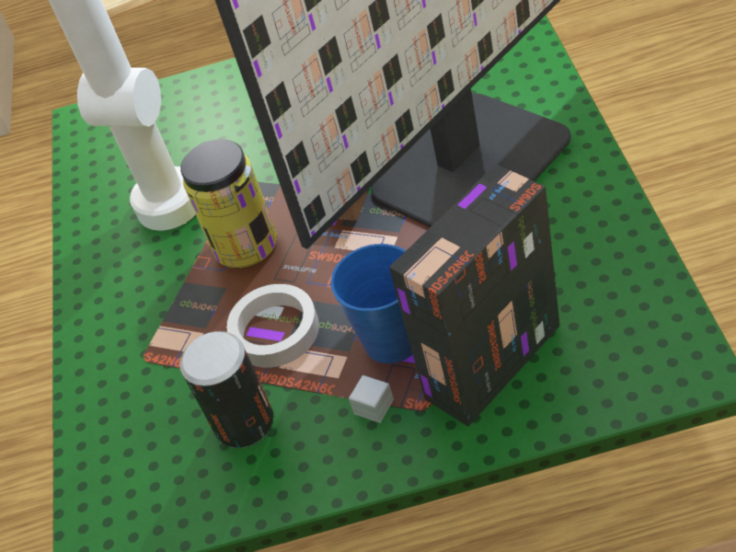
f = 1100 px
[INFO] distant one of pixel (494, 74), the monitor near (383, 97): pixel (494, 74)
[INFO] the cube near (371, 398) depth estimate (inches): 44.2
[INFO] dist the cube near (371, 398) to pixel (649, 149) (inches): 53.3
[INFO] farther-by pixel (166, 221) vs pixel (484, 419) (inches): 10.2
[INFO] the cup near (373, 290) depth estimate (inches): 47.1
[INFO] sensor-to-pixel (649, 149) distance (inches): 89.9
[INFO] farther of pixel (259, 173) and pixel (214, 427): pixel (259, 173)
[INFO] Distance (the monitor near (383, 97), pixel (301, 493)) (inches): 16.5
